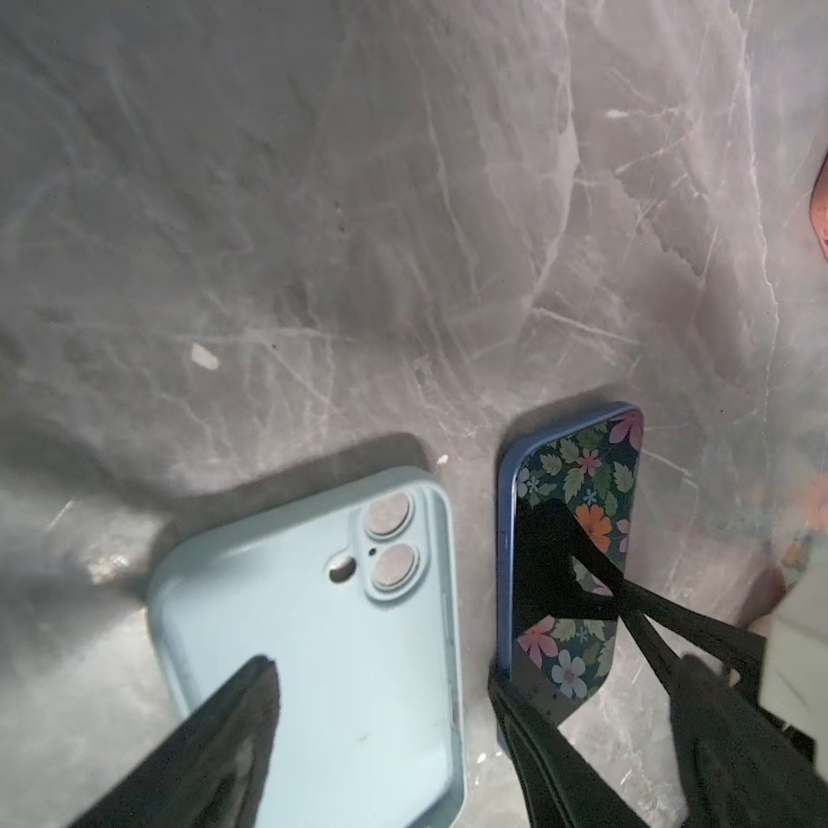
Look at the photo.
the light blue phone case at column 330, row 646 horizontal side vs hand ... Left
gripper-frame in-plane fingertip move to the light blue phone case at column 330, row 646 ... 1.7 in to the left; 1.2 in down
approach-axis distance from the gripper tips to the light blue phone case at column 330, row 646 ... 1.3 in
